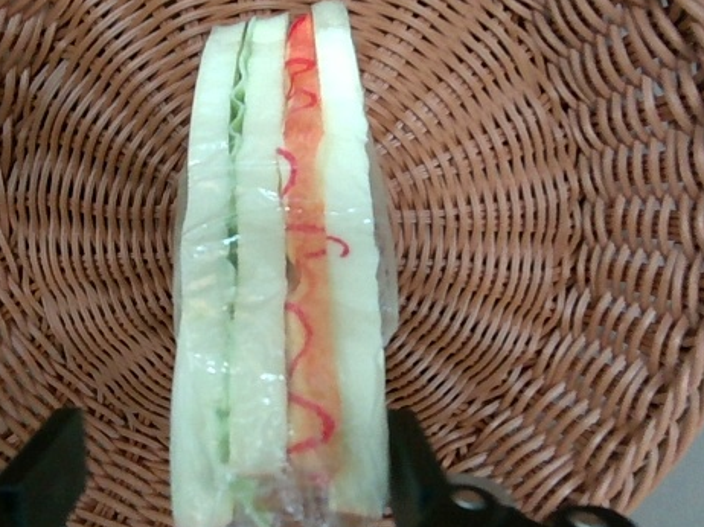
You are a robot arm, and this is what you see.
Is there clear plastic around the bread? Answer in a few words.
Yes, clear plastic wrap.

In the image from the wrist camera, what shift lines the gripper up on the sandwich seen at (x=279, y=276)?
Right 1.1 centimetres, up 4.6 centimetres

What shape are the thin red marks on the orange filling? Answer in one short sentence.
They are curved and squiggly.

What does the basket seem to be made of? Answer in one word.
Wicker

